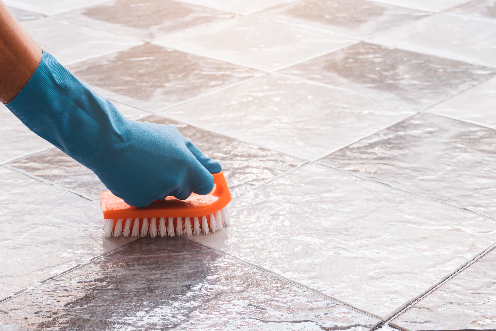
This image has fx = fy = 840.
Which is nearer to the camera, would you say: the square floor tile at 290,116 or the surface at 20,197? The surface at 20,197
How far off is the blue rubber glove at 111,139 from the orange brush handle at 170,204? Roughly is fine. 11 cm
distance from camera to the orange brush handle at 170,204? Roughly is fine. 101 cm
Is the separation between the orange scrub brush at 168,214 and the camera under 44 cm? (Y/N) N
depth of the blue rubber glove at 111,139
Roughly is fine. 95 cm
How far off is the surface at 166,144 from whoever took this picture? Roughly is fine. 97 cm
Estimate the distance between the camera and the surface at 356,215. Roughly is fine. 104 cm
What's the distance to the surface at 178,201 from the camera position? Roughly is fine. 101 cm
